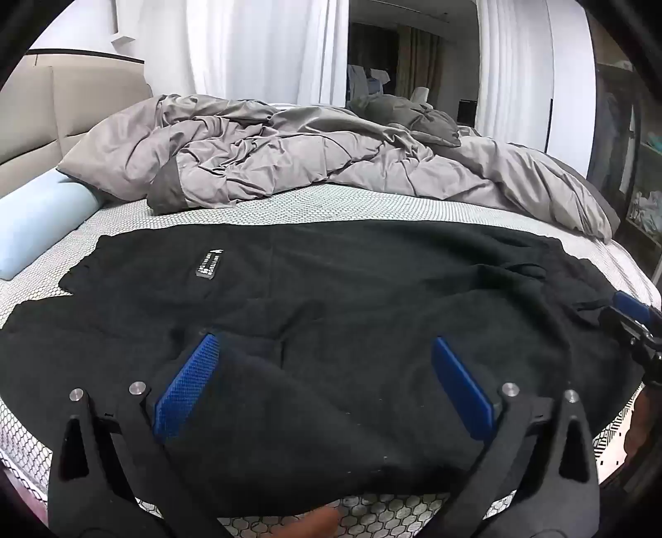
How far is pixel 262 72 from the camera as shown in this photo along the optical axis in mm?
1359

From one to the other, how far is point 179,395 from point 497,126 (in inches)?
112.23

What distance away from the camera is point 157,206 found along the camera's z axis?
0.494 metres

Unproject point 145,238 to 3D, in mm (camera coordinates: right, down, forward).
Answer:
(-320, -45, 380)

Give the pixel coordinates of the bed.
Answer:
(315, 207)

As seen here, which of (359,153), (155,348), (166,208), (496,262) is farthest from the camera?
(359,153)

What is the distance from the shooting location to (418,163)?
0.694 metres

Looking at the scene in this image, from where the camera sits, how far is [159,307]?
0.862ft

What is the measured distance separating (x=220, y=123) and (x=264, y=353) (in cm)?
81.1

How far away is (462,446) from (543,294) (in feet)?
0.808

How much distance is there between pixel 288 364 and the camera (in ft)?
0.714

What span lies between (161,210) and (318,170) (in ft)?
1.409

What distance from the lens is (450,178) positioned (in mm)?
672

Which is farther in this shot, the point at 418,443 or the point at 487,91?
the point at 487,91

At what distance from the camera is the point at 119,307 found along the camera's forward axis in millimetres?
254

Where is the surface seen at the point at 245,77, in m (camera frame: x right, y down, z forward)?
(-0.537, -1.277, 1.366)

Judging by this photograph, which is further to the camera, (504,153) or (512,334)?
(504,153)

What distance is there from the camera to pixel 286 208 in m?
0.579

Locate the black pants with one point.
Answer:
[331,298]
